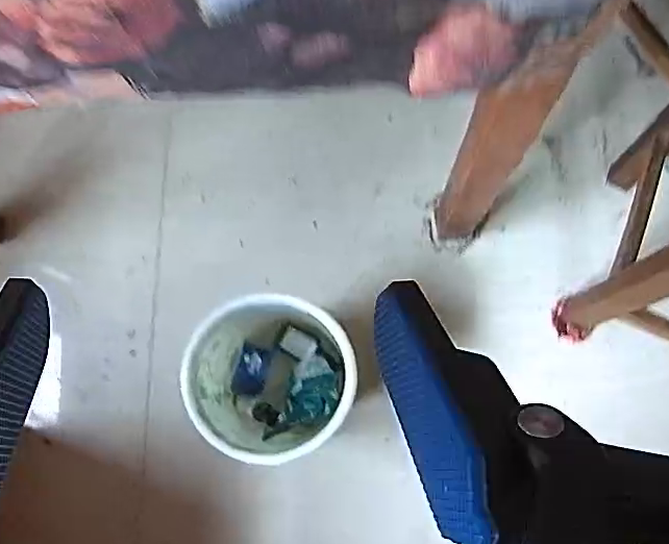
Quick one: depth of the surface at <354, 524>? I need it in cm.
80.6 centimeters
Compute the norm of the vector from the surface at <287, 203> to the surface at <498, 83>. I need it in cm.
58.0 centimeters
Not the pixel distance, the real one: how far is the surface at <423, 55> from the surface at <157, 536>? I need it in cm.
74.6 centimeters
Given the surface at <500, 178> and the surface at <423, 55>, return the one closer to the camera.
the surface at <423, 55>
